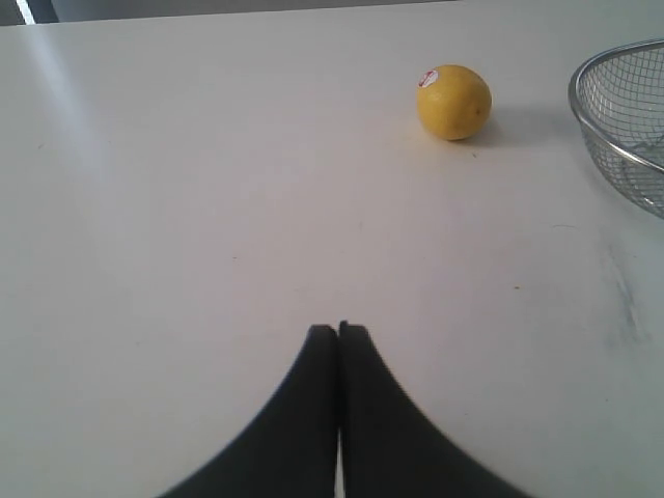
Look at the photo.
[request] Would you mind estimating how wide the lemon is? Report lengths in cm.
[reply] About 5.6 centimetres.
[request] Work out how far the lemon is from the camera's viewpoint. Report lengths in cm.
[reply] About 38.2 centimetres.
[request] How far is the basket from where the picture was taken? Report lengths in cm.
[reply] About 39.9 centimetres.
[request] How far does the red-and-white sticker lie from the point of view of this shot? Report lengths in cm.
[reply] About 39.9 centimetres.
